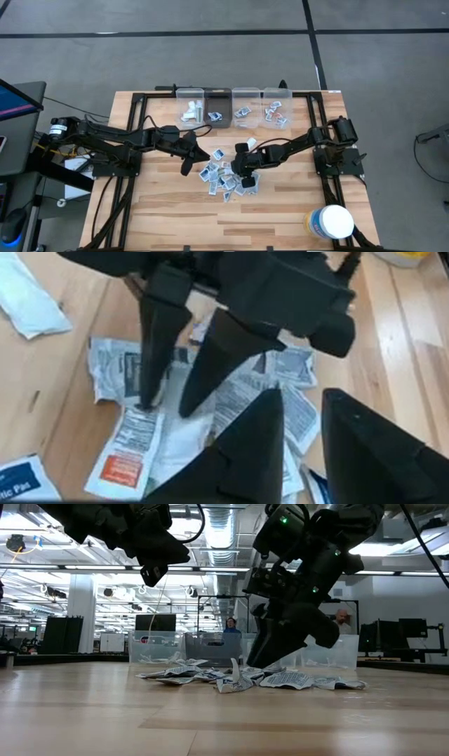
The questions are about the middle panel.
the single white packet @ [18, 291] along-axis offset from fingertips:
207 mm.
side shift to align with the single white packet @ [18, 291]:
181 mm to the left.
